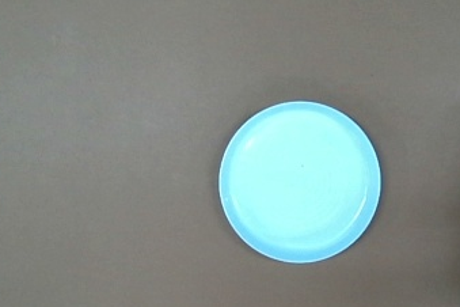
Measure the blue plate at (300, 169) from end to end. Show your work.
Physical size ≈ 18.5 cm
Endpoints: (300, 102), (300, 262)
Apparent size = 262 - 102 = 160 px
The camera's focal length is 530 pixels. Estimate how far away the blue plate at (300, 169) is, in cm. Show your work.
Distance from the camera = focal length · physical size / apparent size = 530 · 18.5 / 160 = 61.3 cm
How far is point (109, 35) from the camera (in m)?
0.602
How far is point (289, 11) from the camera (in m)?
0.598
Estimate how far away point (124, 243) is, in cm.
63.5
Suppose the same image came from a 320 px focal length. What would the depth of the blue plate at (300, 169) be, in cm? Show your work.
Distance from the camera = focal length · physical size / apparent size = 320 · 18.5 / 160 = 37.0 cm
